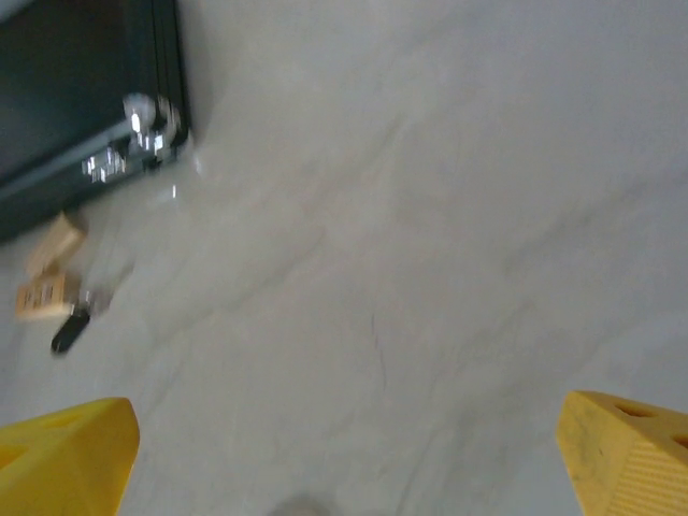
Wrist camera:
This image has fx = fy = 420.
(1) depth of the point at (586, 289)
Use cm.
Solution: About 22.5 cm
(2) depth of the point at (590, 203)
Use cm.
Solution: About 23.6 cm
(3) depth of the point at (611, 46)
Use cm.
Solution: About 25.4 cm
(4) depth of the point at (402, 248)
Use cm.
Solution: About 26.9 cm
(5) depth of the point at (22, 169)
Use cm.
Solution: About 32.9 cm
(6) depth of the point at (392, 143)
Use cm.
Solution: About 29.1 cm
